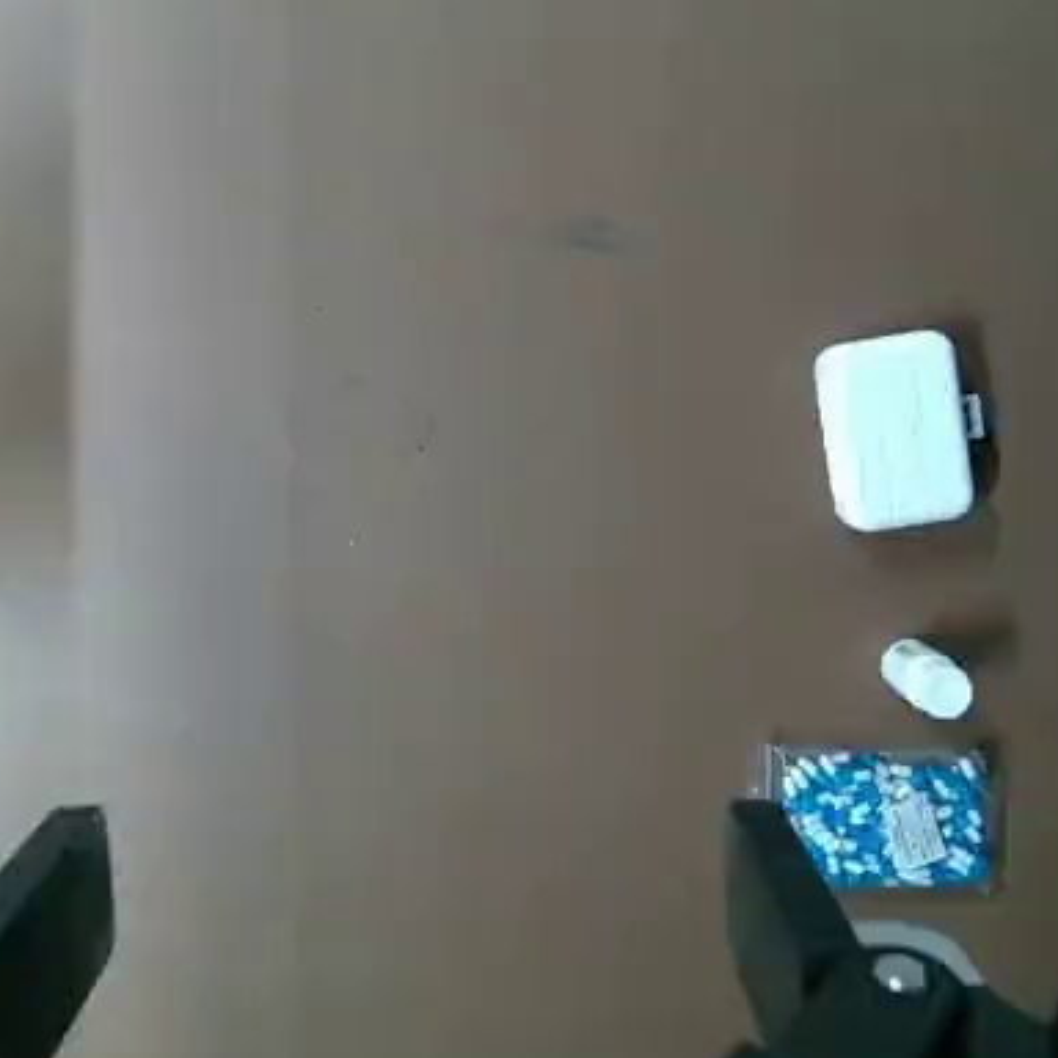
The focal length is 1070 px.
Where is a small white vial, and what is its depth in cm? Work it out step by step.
Position in the image: (918, 670)
Endpoints: (892, 644), (962, 714)
Span in pixels = √((962 − 892)² + (714 − 644)²) = 99 px
Physical span ≈ 5.5 cm
Depth = focal length × physical span / span in pixels = 1070 × 5.5 / 99 = 59.4 cm
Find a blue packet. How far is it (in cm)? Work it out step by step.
Position in the image: (883, 819)
Endpoints: (873, 889), (877, 754)
Span in pixels = √((877 − 873)² + (889 − 754)²) = 135 px
Physical span ≈ 8.2 cm
Depth = focal length × physical span / span in pixels = 1070 × 8.2 / 135 = 65.0 cm
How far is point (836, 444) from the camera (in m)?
0.615
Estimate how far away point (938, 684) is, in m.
0.594
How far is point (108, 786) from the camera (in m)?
0.649
